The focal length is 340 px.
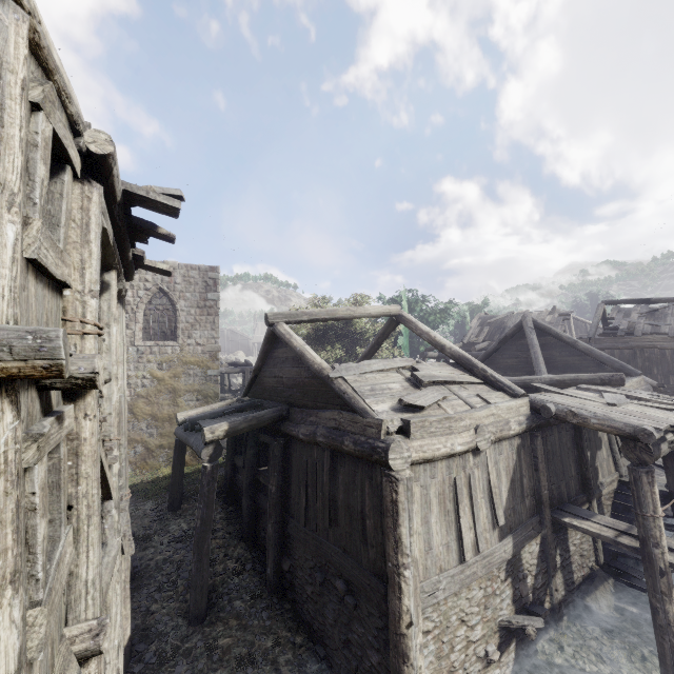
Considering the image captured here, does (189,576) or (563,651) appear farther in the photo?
(189,576)

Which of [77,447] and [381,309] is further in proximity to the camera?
[381,309]

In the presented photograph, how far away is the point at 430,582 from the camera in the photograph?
244 inches

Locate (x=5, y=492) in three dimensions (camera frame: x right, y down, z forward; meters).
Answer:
(-1.90, 0.89, 1.94)

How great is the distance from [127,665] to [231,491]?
19.9ft

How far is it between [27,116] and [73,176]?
1.29 m

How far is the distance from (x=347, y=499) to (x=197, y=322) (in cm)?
1428

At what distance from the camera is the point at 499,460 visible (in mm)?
7949

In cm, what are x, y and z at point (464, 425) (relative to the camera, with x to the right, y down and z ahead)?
(281, 195, 740)

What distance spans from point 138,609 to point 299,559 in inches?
172

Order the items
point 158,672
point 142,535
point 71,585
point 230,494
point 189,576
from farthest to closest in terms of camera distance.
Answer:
point 230,494 → point 142,535 → point 189,576 → point 158,672 → point 71,585

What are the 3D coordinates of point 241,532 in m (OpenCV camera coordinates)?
(-3.23, 6.61, 11.41)

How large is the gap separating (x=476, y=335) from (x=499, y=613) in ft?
83.5

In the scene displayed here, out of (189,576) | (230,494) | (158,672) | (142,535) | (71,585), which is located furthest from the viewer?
(230,494)

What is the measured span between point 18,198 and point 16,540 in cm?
212

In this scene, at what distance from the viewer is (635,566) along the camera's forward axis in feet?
32.3

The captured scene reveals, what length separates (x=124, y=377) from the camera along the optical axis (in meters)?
7.97

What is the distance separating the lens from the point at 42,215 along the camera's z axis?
285 cm

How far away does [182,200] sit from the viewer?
233 inches

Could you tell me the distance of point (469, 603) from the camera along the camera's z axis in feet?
21.9

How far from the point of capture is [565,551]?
888cm

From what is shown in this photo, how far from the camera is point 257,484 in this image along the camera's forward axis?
11.2 m

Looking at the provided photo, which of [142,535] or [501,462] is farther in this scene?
[142,535]
